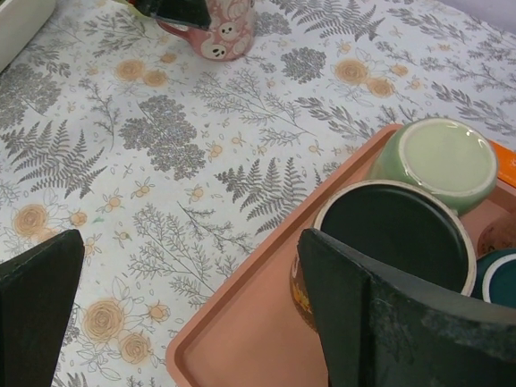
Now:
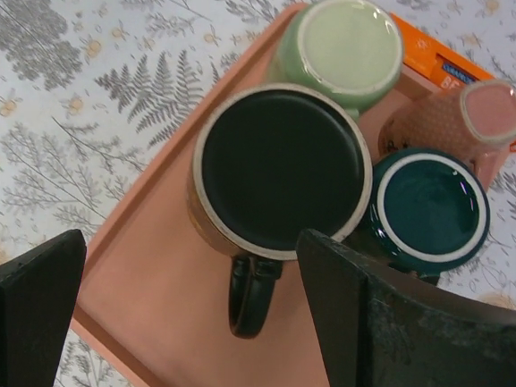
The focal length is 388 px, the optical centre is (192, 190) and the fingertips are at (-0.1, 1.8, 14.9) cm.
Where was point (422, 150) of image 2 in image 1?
out of view
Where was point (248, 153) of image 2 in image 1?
[359, 233]
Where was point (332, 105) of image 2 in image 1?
[433, 199]
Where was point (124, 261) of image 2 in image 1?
[228, 332]
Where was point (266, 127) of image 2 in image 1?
[374, 213]
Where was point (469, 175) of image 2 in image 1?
out of view
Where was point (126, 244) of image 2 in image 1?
[231, 316]
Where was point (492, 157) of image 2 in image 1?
out of view
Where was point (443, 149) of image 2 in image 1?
out of view
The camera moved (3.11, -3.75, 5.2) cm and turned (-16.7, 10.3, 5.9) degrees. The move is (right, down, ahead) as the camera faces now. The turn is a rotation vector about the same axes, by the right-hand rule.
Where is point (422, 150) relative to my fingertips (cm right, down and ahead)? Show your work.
Same point in image 1: out of view, so can't triangulate
Depth ≈ 25.0 cm
Right of the camera ≈ 15.0 cm
Down from the camera ≈ -2.6 cm
From the fingertips = (right, down, depth) - fingertips = (15.0, -2.6, 25.0) - (-0.1, 1.8, 14.9) = (15.1, -4.4, 10.1) cm
Between the fingers? no
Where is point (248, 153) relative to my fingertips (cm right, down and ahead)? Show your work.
Same point in image 1: (359, 233)
Lens distortion: small
Without the rotation = (359, 233) rotated by (16.7, -10.3, -5.9) degrees = (281, 106)
Shift in y = 106 - 153 = -47 px
Pixels from centre = 106 - 190 = -84 px
Depth = (focal length × move down - pixels from centre × move ahead) / shift = (388 × (-3.75) - (-84) × 5.2) / (-47) = (-1455 - (-436.8)) / (-47) = -1018.2 / (-47) = 21.7 cm
Right of the camera = (x - centre x) × depth / focal length = (248 - 192) × 21.7 / 388 = 3.1 cm
Down from the camera = (y - centre y) × depth / focal length = (153 - 190) × 21.7 / 388 = -2.1 cm
From the fingertips = (right, down, depth) - fingertips = (3.1, -2.1, 21.7) - (-0.1, 1.8, 14.9) = (3.2, -3.9, 6.8) cm
Between the fingers? no
